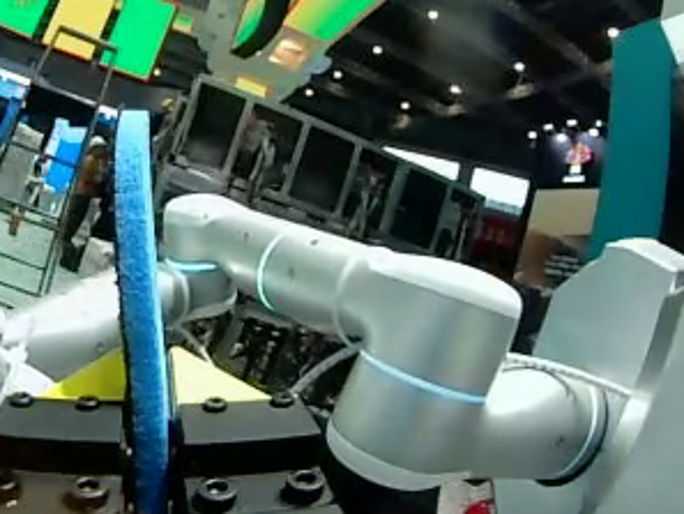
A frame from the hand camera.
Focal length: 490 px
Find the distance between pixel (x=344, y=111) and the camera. Approximately 7237 millimeters.
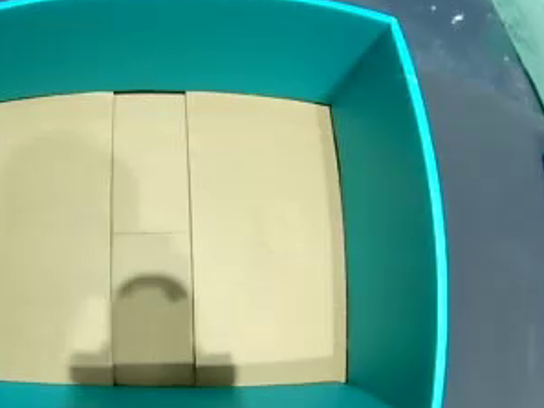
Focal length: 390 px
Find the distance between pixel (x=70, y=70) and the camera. Approximately 286 millimeters.
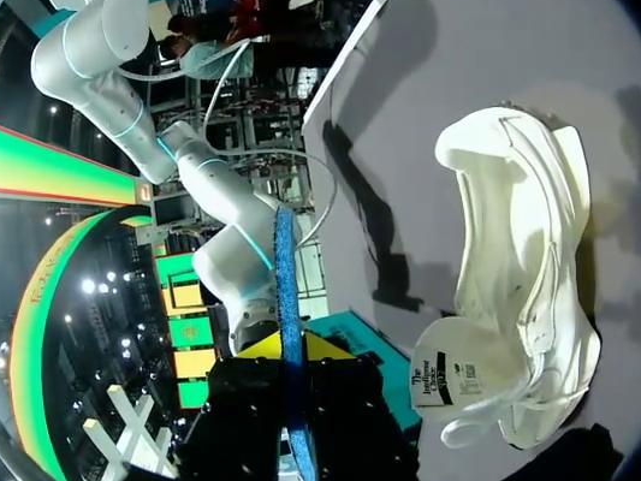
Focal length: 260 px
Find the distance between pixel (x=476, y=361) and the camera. Approximately 134 millimeters.
